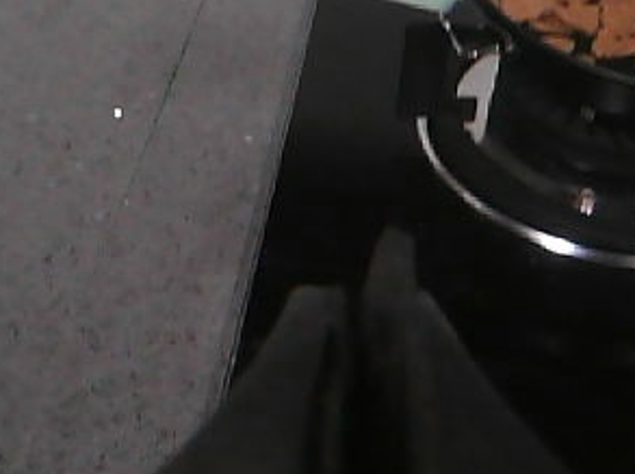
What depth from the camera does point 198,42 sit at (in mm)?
538

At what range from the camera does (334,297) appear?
0.125m

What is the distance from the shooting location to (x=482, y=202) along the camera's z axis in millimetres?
440

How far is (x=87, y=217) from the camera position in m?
0.441

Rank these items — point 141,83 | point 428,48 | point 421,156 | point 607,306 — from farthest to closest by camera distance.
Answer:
1. point 141,83
2. point 421,156
3. point 428,48
4. point 607,306

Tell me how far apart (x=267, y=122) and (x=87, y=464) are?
0.190 metres

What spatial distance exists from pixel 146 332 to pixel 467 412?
1.030ft

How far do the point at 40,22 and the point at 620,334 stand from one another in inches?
12.86

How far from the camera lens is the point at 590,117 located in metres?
0.440

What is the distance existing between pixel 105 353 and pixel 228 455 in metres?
0.313

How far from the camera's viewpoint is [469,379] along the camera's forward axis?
4.02 inches

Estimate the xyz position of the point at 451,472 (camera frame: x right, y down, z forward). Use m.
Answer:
(0.010, 0.018, 0.085)

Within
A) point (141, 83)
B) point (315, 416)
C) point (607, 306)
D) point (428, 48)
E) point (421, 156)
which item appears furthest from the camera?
point (141, 83)

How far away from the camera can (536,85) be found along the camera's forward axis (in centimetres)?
45.3

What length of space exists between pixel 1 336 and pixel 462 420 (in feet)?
1.074

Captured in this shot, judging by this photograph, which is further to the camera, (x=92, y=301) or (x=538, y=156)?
(x=538, y=156)

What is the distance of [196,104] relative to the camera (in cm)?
49.9

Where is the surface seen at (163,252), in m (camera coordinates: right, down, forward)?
(-0.061, 0.006, 0.428)

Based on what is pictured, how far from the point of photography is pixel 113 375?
1.261ft

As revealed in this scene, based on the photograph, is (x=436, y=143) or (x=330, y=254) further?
(x=436, y=143)

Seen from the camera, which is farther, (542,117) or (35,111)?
(35,111)

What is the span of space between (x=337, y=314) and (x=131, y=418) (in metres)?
0.266

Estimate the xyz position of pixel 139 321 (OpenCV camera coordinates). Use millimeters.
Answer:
(-65, 31, 402)
